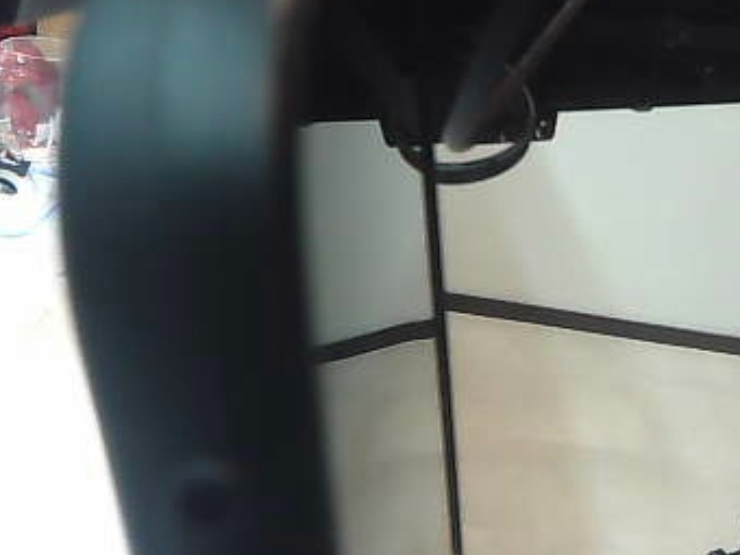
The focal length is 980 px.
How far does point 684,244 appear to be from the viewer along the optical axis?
8.046 ft

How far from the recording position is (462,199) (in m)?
2.474

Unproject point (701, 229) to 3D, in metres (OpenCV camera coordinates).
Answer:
(0.839, -0.119, 2.427)

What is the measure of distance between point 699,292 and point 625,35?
2388 mm

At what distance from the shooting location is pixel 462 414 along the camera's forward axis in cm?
218.3

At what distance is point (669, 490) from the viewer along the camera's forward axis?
2.033 metres

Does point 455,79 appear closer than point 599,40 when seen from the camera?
Yes

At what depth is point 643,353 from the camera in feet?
8.351

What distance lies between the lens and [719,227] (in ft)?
7.935

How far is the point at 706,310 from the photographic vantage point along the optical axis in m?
2.535

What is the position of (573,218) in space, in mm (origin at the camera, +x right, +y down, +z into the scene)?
(511, -147, 2444)

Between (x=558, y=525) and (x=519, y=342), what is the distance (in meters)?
0.683

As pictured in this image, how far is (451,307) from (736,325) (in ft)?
2.496

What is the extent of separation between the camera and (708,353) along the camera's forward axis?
259.8 cm

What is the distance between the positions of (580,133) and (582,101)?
215.5cm

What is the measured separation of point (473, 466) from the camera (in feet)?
6.613

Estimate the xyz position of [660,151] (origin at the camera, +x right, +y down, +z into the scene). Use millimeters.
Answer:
(709, -308, 2345)

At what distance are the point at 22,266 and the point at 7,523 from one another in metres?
0.200

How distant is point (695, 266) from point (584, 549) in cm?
94.1
